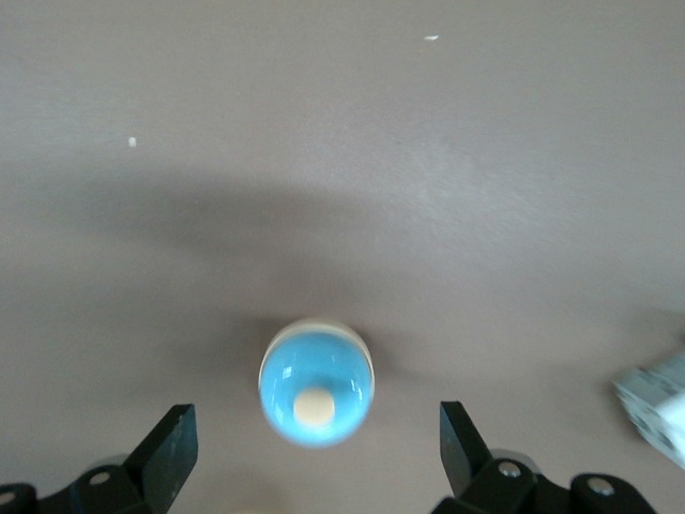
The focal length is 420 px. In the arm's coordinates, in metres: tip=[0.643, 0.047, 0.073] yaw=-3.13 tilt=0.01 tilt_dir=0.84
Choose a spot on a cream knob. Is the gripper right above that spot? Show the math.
Cream knob: at (314, 407)
Going straight down, the gripper lands at: (321, 384)
Offset right in the picture ~ -0.003 m
Offset up in the picture ~ -0.011 m
Picture right, in the arm's axes = (cos(yaw), sin(yaw)) = (cos(-3.13), sin(-3.13)) = (-1.000, -0.012)
Picture up, in the arm's axes = (-sin(yaw), cos(yaw)) = (0.012, -1.000)
Move = offset right * picture right + offset up * picture up = -0.003 * (-1.000, -0.012) + (-0.011) * (0.012, -1.000) = (0.003, 0.011) m
Target = tip + move = (0.643, 0.047) + (0.003, 0.011) = (0.646, 0.058) m
Distance to move = sqrt(0.003**2 + 0.011**2) = 0.011 m
Lined up (within 0.02 m)? 0.011 < 0.02, so yes
